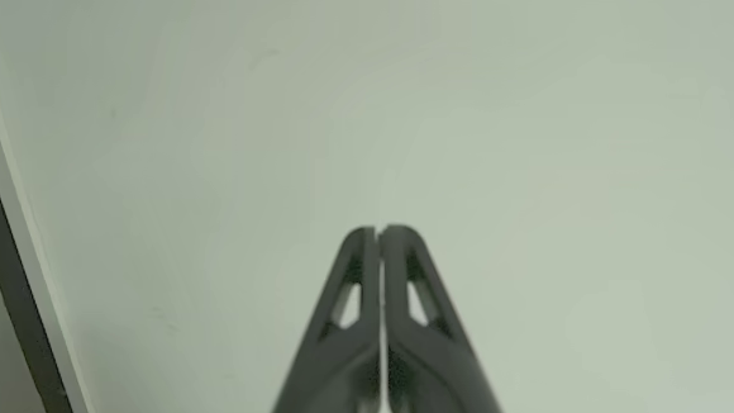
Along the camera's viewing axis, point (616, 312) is 0.792 m out.
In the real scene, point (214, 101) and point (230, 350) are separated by 0.358 m, point to point.
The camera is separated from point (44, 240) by 0.767 m.
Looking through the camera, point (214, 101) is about 0.667 m away.
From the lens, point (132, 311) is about 0.817 m away.
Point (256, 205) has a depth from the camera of 0.731 m.
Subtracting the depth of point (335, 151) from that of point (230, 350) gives 0.153 m.
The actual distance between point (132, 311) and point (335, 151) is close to 0.364 m.
